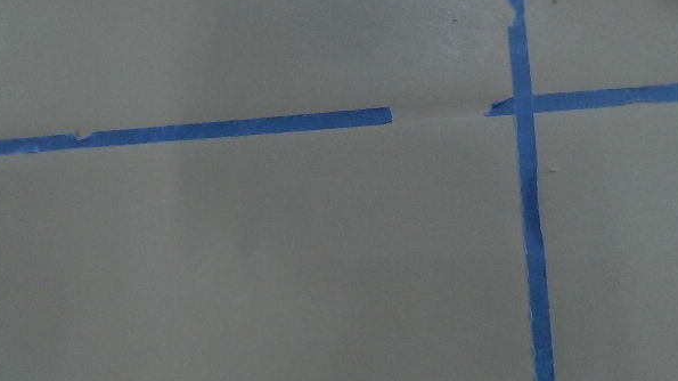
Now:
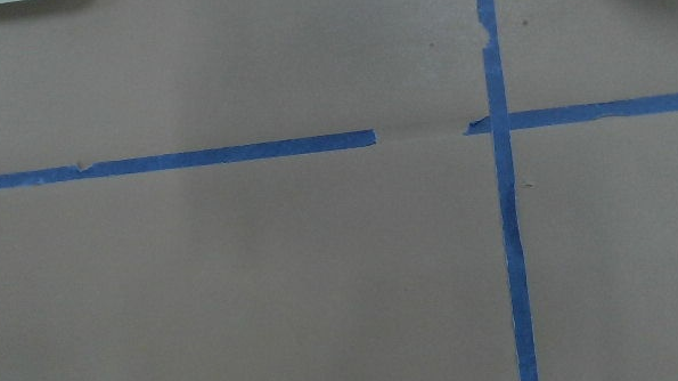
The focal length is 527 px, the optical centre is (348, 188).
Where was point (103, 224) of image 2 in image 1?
[99, 196]
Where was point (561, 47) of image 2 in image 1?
[590, 28]
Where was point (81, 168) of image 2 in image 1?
[79, 137]
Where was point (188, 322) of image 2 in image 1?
[186, 302]
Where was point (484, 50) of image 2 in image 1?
[510, 28]
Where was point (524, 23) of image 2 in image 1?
[553, 1]
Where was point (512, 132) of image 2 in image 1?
[536, 115]
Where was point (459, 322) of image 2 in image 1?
[473, 312]
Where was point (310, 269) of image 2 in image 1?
[318, 251]
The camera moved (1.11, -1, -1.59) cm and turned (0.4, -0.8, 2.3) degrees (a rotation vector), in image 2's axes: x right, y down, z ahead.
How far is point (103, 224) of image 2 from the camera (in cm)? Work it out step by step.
In image 1: (99, 196)
Lens distortion: small
Corrected for the turn = (99, 196) rotated by (-0.4, 0.8, -2.3) degrees = (108, 209)
Shift in y = 209 − 224 = -15 px
Pixels from centre = 209 − 188 = 21 px
Depth = (focal length × move down − pixels from centre × move ahead) / shift = (527 × (-1) − 21 × (-1.59)) / (-15) = (-527 − (-33.39)) / (-15) = -493.61 / (-15) = 32.9 cm
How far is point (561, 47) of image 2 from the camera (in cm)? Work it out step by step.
In image 1: (590, 28)
Lens distortion: small
Corrected for the turn = (590, 28) rotated by (-0.4, 0.8, -2.3) degrees = (592, 21)
Shift in x = 592 − 561 = 31 px
Pixels from centre = 592 − 348 = 244 px
Depth = (focal length × move right − pixels from centre × move ahead) / shift = (527 × 1.11 − 244 × (-1.59)) / 31 = (584.97 − (-387.96)) / 31 = 972.93 / 31 = 31.4 cm
